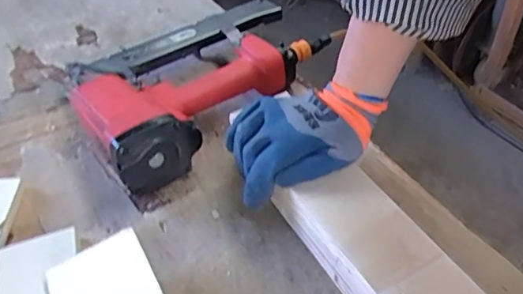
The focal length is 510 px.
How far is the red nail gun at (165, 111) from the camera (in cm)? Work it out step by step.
Edges: (81, 123), (343, 30)
True size ≈ 35.2 cm
Size in pixels = √((343 - 81)² + (123 - 30)²) = 278 px
Distance = focal length · true size / size in pixels = 510 · 35.2 / 278 = 64.6 cm
